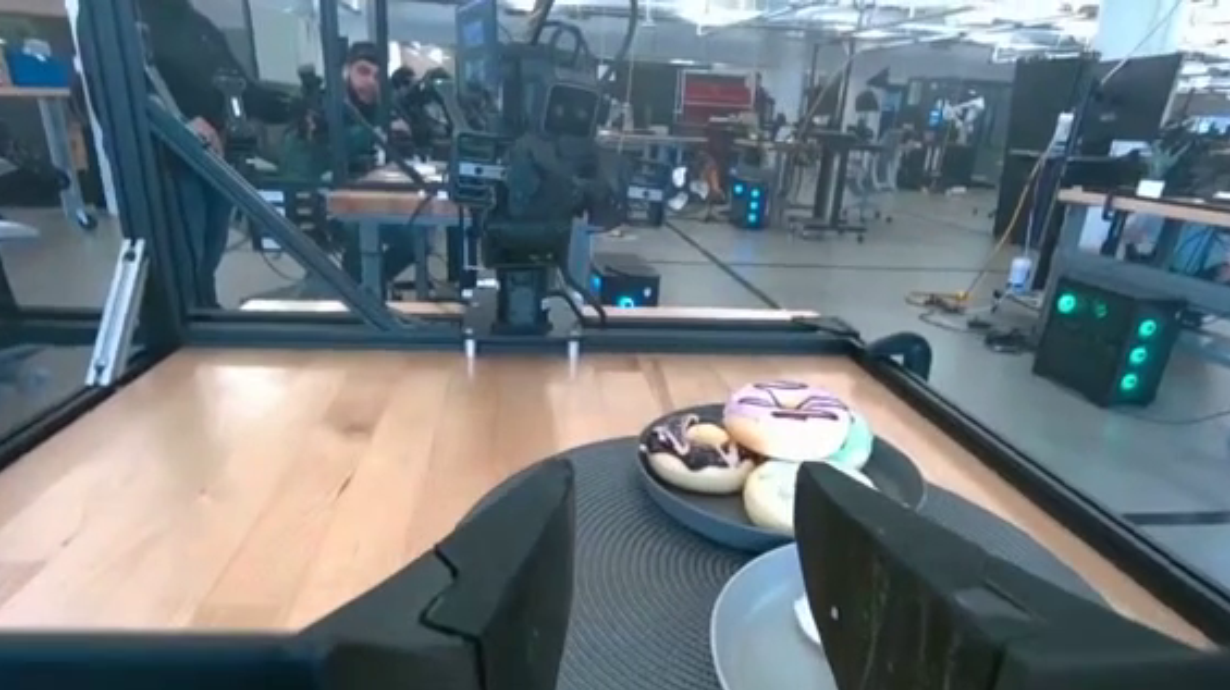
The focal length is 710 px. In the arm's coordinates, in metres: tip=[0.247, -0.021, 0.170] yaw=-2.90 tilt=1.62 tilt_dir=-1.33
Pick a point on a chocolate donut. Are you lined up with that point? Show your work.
Chocolate donut: pixel (695, 458)
Going straight down, the gripper lands: below the picture
Error right in the picture ≈ 0.054 m
Error up in the picture ≈ 0.331 m
Picture right, in the arm's axes = (cos(yaw), sin(yaw)) = (cos(-2.90), sin(-2.90)) = (-0.971, -0.239)
Picture up, in the arm's axes = (-sin(yaw), cos(yaw)) = (0.239, -0.971)
Move = error right × picture right + error up × picture up = 0.054 × (-0.971, -0.239) + 0.331 × (0.239, -0.971) = (0.027, -0.334) m
Target = tip + move = (0.247, -0.021) + (0.027, -0.334) = (0.274, -0.355) m
Distance to move = √(0.027² + (-0.334)²) = 0.335 m
Lined up (within 0.02 m)? 0.335 ≥ 0.02, so no
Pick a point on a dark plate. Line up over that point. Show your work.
Dark plate: pixel (710, 514)
Going straight down, the gripper lands: below the picture
Error right in the picture ≈ 0.057 m
Error up in the picture ≈ 0.272 m
Picture right, in the arm's axes = (cos(yaw), sin(yaw)) = (cos(-2.90), sin(-2.90)) = (-0.971, -0.239)
Picture up, in the arm's axes = (-sin(yaw), cos(yaw)) = (0.239, -0.971)
Move = error right × picture right + error up × picture up = 0.057 × (-0.971, -0.239) + 0.272 × (0.239, -0.971) = (0.010, -0.278) m
Target = tip + move = (0.247, -0.021) + (0.010, -0.278) = (0.257, -0.299) m
Distance to move = √(0.010² + (-0.278)²) = 0.278 m
Lined up before the move (within 0.02 m)? 0.278 ≥ 0.02, so no
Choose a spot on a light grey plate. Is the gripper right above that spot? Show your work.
Light grey plate: pixel (769, 662)
Going straight down, the gripper lands: below the picture
Error right in the picture ≈ 0.074 m
Error up in the picture ≈ 0.175 m
Picture right, in the arm's axes = (cos(yaw), sin(yaw)) = (cos(-2.90), sin(-2.90)) = (-0.971, -0.239)
Picture up, in the arm's axes = (-sin(yaw), cos(yaw)) = (0.239, -0.971)
Move = error right × picture right + error up × picture up = 0.074 × (-0.971, -0.239) + 0.175 × (0.239, -0.971) = (-0.030, -0.188) m
Target = tip + move = (0.247, -0.021) + (-0.030, -0.188) = (0.217, -0.209) m
Distance to move = √((-0.030)² + (-0.188)²) = 0.190 m
Lined up (within 0.02 m)? 0.190 ≥ 0.02, so no
